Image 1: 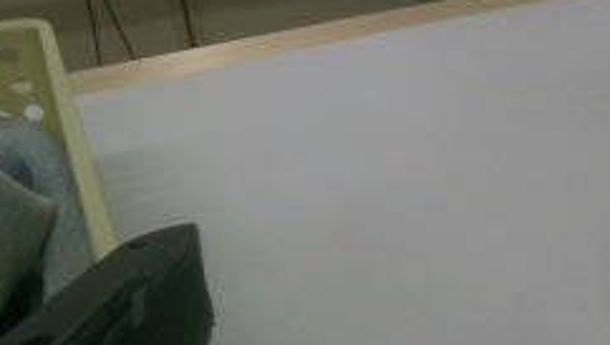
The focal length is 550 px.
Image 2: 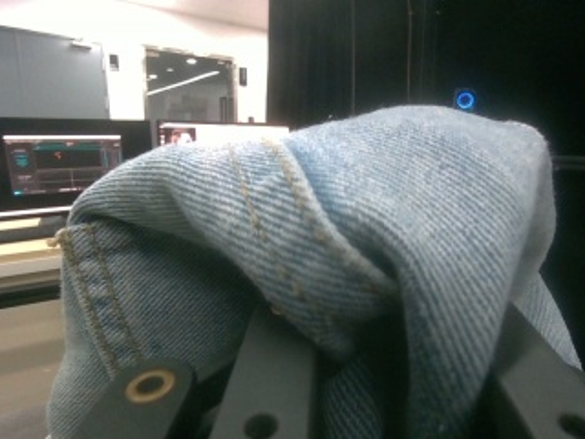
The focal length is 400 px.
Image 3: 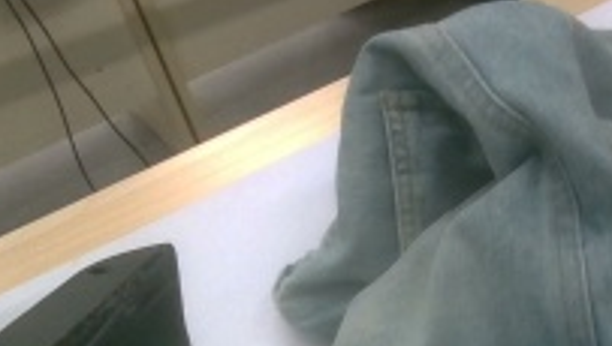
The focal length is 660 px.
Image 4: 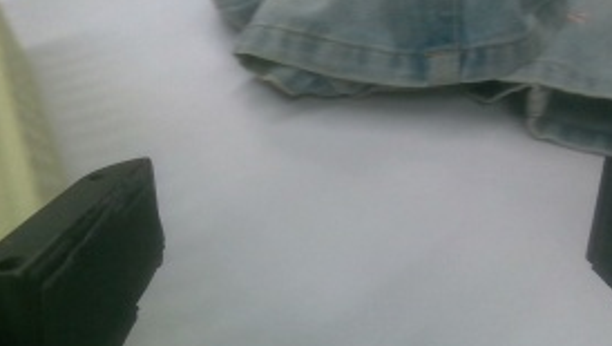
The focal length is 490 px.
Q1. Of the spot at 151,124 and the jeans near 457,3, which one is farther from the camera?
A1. I'd go with the spot at 151,124.

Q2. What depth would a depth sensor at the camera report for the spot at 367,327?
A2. Estimated at 17.8 cm.

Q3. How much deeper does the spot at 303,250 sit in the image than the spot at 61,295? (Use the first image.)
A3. About 19.2 cm further away.

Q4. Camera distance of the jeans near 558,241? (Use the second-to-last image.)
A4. It's 23.3 cm away.

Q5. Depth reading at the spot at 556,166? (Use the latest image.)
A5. Close to 22.2 cm.

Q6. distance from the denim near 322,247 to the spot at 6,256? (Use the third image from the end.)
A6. Roughly 138.4 cm.

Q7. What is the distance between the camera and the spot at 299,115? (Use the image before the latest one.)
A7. Roughly 53.5 cm.

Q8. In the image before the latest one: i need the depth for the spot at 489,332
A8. The camera is 23.6 cm from the spot at 489,332.

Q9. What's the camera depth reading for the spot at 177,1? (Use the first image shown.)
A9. That's 150.4 cm.

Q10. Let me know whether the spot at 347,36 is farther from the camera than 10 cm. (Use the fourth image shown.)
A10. Yes

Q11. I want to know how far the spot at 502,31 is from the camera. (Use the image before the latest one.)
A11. It's roughly 25.7 cm from the lens.

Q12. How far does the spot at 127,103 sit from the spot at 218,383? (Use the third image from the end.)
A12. It comes to 458.9 cm.

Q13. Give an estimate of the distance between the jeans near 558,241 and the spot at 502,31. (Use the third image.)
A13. Estimated: 8.7 cm.

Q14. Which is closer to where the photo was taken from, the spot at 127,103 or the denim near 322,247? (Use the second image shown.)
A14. Should be the denim near 322,247.

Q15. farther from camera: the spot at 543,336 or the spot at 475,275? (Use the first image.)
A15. The spot at 475,275 is deeper.

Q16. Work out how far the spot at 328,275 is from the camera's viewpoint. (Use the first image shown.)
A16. I'd estimate 25.1 cm.

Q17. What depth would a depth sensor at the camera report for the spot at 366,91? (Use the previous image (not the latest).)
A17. 30.1 cm or so.

